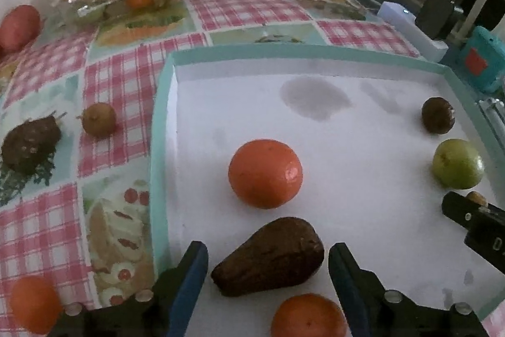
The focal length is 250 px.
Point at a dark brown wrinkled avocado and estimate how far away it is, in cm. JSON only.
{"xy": [285, 251], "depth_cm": 10.8}
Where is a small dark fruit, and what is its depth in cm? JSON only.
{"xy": [438, 117], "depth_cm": 18.2}
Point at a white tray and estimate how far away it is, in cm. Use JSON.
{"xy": [347, 109], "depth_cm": 19.5}
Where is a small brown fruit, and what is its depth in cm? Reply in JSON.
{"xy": [99, 117], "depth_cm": 14.5}
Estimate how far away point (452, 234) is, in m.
0.16
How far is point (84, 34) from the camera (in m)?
0.21
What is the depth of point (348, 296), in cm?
8.3
